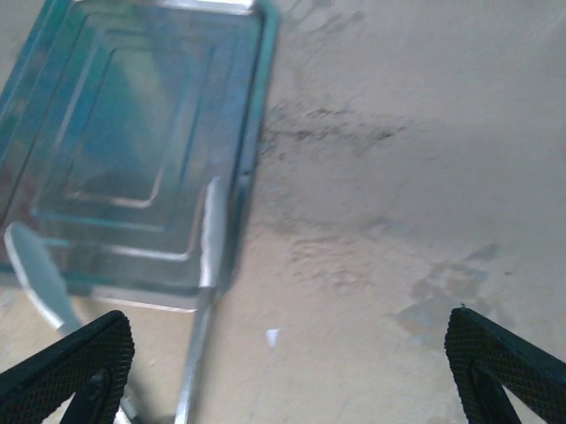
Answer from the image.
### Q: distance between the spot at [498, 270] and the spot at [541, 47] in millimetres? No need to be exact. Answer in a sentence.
As the crow flies, the spot at [498, 270] to the spot at [541, 47] is 273 millimeters.

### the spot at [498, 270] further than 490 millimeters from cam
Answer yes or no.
No

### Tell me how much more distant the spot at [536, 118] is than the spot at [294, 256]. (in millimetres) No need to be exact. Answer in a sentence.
The additional distance from the camera to the spot at [536, 118], beyond the spot at [294, 256], is 52 millimeters.

